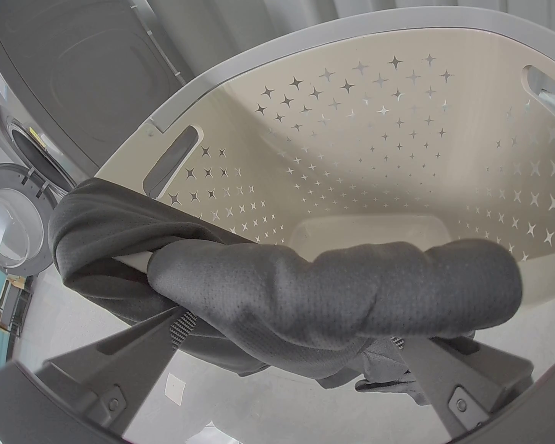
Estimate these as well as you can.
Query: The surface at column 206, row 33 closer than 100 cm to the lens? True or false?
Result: True
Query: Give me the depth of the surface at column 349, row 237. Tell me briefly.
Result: From the lens, the surface at column 349, row 237 is about 38.4 cm away.
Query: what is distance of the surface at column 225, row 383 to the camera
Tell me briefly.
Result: Looking through the camera, the surface at column 225, row 383 is about 32.0 cm away.
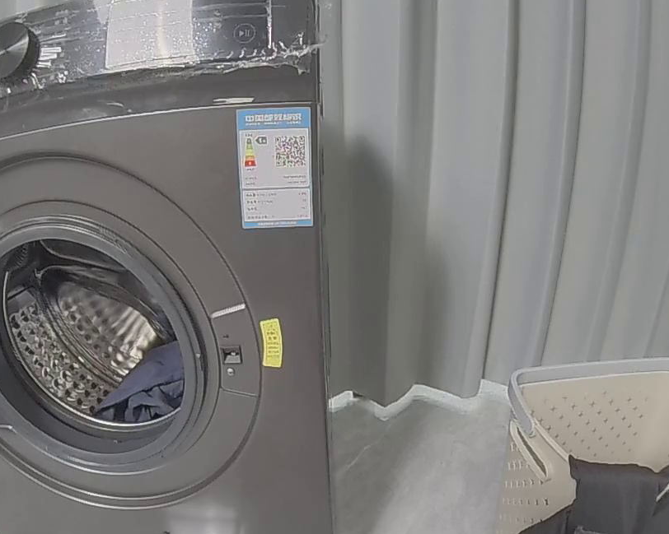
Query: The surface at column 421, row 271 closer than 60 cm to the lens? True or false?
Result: False
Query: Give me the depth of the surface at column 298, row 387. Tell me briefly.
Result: From the lens, the surface at column 298, row 387 is about 45.4 cm away.
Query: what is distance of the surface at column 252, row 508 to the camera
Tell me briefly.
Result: Looking through the camera, the surface at column 252, row 508 is about 50.3 cm away.
